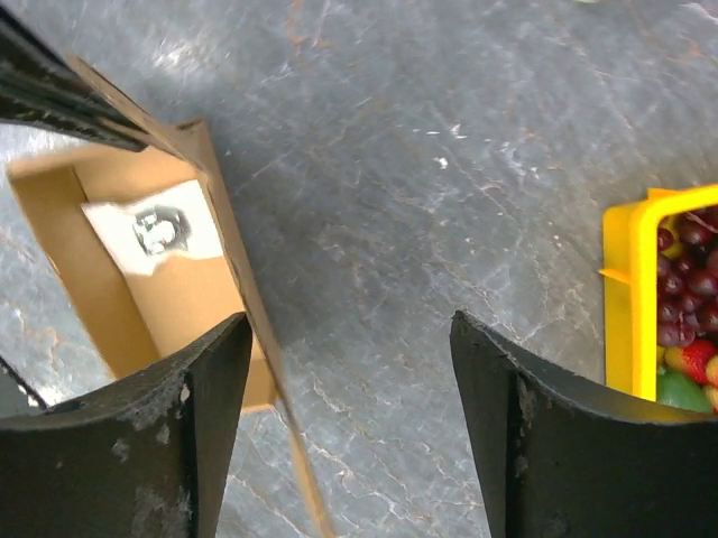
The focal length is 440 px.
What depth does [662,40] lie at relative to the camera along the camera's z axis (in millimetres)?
332

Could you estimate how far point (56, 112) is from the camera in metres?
0.127

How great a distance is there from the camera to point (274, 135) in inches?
12.00

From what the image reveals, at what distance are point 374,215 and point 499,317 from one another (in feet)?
0.463

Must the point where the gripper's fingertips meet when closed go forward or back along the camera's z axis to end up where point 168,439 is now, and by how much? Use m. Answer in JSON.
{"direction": "back", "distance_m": 0.066}

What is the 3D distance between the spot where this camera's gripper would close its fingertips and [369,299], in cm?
19.9

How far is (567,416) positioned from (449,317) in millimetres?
296

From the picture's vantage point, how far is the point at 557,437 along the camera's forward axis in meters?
0.074

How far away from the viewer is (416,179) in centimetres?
32.9

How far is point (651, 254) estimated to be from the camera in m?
0.307

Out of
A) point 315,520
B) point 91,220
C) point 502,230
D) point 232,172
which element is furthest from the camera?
point 315,520

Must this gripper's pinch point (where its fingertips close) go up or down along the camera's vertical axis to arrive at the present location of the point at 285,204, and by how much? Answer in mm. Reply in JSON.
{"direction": "up", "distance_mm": 66}

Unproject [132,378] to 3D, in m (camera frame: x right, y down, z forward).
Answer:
(-0.048, 0.023, 0.092)

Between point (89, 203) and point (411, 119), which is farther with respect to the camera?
point (411, 119)

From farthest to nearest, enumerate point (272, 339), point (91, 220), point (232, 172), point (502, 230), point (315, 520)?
point (315, 520)
point (502, 230)
point (272, 339)
point (232, 172)
point (91, 220)

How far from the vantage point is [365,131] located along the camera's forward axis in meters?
0.314

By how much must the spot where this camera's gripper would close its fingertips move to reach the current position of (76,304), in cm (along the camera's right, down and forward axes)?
(-16.1, 0.2, 10.4)

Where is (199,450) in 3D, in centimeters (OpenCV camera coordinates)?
(-3.6, 4.1, 9.8)

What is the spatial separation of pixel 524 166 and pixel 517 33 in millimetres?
95

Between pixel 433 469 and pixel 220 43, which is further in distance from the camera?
pixel 433 469

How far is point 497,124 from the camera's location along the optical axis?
32.8cm

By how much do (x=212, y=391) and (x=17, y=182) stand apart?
0.637ft

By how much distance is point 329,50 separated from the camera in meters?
0.296

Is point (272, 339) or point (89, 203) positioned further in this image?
point (272, 339)

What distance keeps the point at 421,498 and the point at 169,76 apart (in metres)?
0.405

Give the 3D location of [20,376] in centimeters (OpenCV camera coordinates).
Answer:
(-24.8, 7.8, 31.9)

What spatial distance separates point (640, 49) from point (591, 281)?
185 mm
